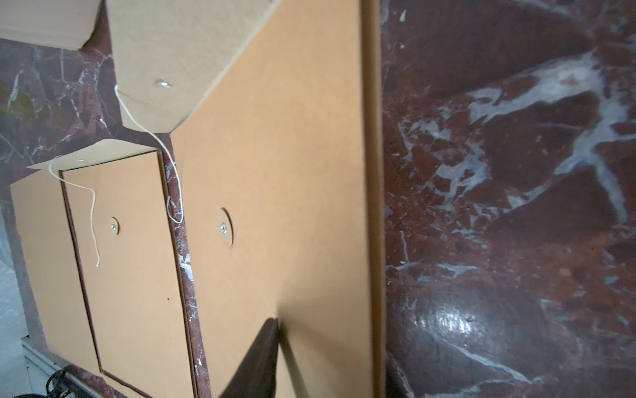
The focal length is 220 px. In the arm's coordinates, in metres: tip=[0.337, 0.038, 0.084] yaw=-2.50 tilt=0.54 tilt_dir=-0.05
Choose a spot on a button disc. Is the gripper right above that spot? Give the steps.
Button disc: pixel (225, 227)
Where the gripper would land: (312, 328)
Offset right in the picture ≈ -0.077 m
Offset up in the picture ≈ 0.027 m
Picture right, in the arm's axes = (cos(yaw), sin(yaw)) = (cos(-2.50), sin(-2.50)) = (-0.801, -0.598)
Picture up, in the arm's axes = (-sin(yaw), cos(yaw)) = (0.598, -0.801)
Move = offset right × picture right + offset up × picture up = -0.077 × (-0.801, -0.598) + 0.027 × (0.598, -0.801) = (0.078, 0.024) m
Goal = tip + move = (0.337, 0.038) + (0.078, 0.024) = (0.415, 0.062) m
Distance to move = √(0.078² + 0.024²) = 0.082 m
Lined up (within 0.02 m)? 0.082 ≥ 0.02, so no
